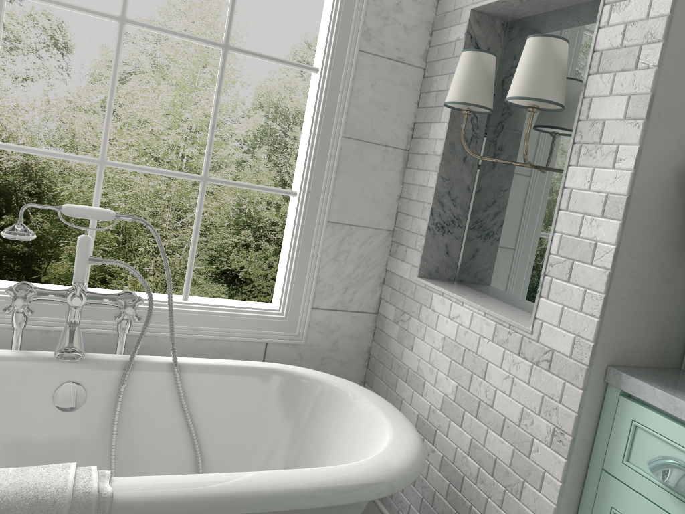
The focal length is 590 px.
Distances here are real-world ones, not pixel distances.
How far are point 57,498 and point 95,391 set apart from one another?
0.84 meters

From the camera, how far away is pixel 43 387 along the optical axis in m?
1.94

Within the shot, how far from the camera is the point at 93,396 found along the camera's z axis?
6.55ft

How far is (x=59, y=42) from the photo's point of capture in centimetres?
651

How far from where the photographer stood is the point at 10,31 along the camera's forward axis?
6.32 m

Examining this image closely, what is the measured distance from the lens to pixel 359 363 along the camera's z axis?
2.72 m

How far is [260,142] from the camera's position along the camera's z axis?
755 centimetres

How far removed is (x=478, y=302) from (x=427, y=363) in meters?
0.36

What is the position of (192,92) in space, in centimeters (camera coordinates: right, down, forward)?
(-180, -168, 714)

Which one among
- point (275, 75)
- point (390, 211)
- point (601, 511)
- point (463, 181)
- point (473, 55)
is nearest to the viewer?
point (601, 511)

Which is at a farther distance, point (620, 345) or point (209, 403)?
point (209, 403)

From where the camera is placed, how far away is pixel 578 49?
80.1 inches

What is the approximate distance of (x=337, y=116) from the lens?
8.16 feet

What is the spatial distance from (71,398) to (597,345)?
165 cm

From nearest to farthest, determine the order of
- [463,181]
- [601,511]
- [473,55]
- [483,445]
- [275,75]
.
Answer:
[601,511] < [483,445] < [473,55] < [463,181] < [275,75]

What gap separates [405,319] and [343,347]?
36 cm

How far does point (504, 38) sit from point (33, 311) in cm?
202

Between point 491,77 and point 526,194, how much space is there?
444mm

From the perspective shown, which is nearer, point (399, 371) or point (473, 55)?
point (473, 55)

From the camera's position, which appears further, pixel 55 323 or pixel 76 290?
pixel 55 323

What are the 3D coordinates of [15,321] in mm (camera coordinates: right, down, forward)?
(-1094, 299, 1979)

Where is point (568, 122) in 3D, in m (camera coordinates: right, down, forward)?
(0.77, -0.38, 2.03)

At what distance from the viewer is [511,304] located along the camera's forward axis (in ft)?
7.14
